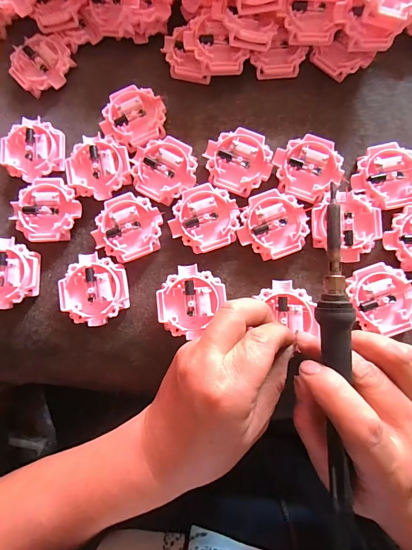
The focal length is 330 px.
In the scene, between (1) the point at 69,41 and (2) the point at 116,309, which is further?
(1) the point at 69,41

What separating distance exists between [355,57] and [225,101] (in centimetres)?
11.2

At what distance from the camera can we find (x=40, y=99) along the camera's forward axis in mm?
302

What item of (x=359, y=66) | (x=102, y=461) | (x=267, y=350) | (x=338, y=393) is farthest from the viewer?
(x=359, y=66)

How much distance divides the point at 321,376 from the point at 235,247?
125 mm

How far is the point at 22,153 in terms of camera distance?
28.3 centimetres

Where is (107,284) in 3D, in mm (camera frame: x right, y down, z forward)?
(-76, 7, 260)

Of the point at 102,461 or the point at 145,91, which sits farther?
the point at 145,91

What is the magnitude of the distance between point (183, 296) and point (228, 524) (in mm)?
195

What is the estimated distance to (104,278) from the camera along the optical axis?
0.852 ft

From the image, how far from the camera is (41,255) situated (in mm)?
280

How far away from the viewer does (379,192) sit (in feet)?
0.846

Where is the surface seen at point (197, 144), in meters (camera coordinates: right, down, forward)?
(-0.007, -0.113, 0.286)

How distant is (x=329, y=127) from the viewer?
282mm

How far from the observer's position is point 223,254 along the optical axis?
0.272 meters

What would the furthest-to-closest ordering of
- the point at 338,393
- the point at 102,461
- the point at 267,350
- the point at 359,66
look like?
the point at 359,66 → the point at 102,461 → the point at 267,350 → the point at 338,393

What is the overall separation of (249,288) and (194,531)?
0.194m

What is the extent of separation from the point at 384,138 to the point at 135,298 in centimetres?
24.7

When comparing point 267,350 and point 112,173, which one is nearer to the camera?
point 267,350

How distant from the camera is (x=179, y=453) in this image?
0.682ft

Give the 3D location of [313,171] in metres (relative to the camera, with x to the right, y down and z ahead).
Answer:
(0.086, -0.083, 0.263)

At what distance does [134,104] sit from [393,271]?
249 millimetres

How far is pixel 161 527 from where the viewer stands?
272mm
